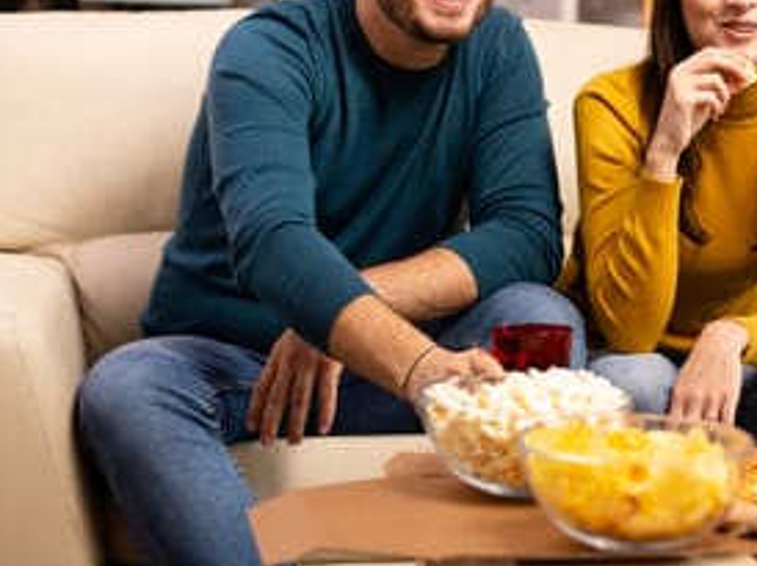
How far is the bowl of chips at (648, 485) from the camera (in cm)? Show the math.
Opposite edges: (523, 467), (745, 467)
Real size: about 17.2 cm
Size in the image = 745 - 523 = 222 px
Focal length: about 1900 px
Depth = focal length * real size / size in the image = 1900 * 17.2 / 222 = 147.2 cm
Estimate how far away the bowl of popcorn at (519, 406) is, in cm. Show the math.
Opposite edges: (426, 434), (629, 406)
Real size: about 17.8 cm
Size in the image = sqrt((629 - 426)^2 + (434 - 406)^2) = 205 px
Depth = focal length * real size / size in the image = 1900 * 17.8 / 205 = 165.0 cm
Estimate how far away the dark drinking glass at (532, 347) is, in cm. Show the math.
Opposite edges: (490, 346), (572, 346)
Real size: about 7.6 cm
Size in the image = 572 - 490 = 82 px
Depth = focal length * real size / size in the image = 1900 * 7.6 / 82 = 176.1 cm
